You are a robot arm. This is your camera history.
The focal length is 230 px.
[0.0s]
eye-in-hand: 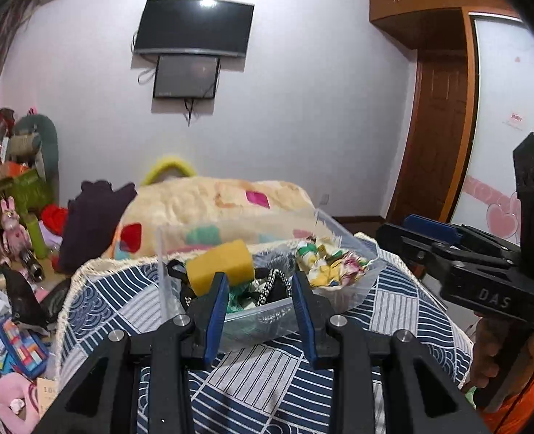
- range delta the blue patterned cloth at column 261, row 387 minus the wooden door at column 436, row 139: -1.393 m
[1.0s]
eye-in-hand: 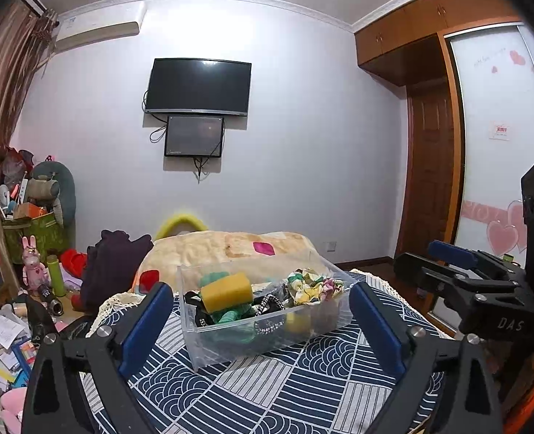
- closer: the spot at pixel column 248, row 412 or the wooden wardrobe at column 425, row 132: the spot at pixel column 248, row 412
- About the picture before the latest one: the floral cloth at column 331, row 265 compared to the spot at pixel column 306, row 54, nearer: the floral cloth at column 331, row 265
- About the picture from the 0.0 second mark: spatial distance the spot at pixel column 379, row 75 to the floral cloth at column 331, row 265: 2.165 m
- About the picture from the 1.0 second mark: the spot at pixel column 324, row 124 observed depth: 1.740 m
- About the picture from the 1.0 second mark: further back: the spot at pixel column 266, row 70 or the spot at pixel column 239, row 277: the spot at pixel column 266, row 70
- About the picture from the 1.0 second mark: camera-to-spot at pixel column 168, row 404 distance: 0.167 m
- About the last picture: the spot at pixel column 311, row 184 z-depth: 1.814 m
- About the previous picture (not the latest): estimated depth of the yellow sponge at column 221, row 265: 0.202 m
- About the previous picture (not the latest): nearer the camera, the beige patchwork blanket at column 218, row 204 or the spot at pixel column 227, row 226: the spot at pixel column 227, row 226
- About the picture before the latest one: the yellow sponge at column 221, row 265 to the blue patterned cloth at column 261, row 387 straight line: 0.131 m
